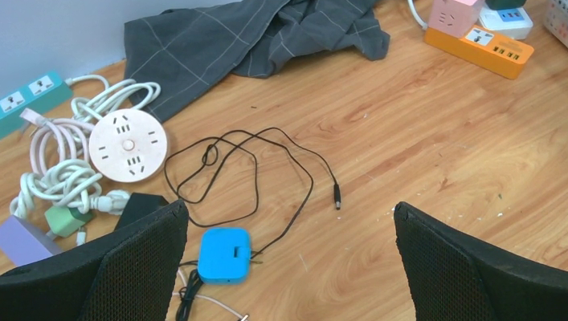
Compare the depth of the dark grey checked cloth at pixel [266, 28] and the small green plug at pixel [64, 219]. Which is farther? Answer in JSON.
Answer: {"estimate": "dark grey checked cloth"}
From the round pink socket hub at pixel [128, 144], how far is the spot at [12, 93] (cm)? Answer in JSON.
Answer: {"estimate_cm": 30.7}
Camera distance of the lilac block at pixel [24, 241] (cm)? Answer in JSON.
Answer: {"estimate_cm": 37.6}
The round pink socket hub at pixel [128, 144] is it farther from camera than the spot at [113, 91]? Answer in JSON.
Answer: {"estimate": false}
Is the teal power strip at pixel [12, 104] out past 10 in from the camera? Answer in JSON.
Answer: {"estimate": true}
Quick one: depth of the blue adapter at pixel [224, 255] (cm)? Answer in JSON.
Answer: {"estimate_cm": 39.7}
